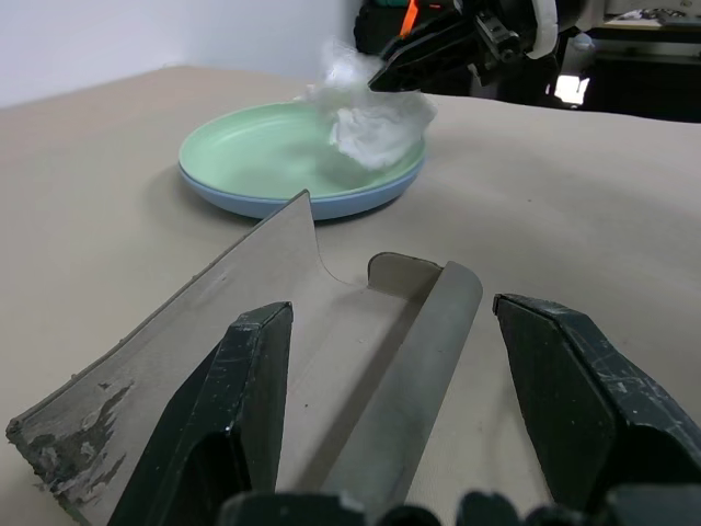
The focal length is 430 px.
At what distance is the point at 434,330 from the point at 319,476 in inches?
2.51

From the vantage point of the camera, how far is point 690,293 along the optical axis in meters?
0.215

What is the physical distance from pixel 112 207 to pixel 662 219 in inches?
14.72

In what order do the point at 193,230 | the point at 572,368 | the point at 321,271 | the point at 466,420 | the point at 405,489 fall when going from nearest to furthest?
the point at 572,368 → the point at 405,489 → the point at 466,420 → the point at 321,271 → the point at 193,230

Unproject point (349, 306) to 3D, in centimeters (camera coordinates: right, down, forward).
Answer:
(0.0, 2.0, 20.7)

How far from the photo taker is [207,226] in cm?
28.1

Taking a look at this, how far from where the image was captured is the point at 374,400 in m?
0.135

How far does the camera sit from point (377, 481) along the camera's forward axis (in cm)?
11.3

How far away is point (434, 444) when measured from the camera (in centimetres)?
14.8

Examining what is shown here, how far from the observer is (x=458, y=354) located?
0.163 m

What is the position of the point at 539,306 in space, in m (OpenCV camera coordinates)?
(0.038, 0.008, 0.087)

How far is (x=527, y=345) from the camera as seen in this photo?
0.088m

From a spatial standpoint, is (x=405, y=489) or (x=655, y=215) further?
(x=655, y=215)

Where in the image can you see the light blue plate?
(274, 204)

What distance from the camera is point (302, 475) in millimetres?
140

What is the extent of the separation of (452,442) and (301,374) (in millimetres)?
63

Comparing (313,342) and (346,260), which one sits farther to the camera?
(346,260)

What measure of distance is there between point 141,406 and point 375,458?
7.3 centimetres
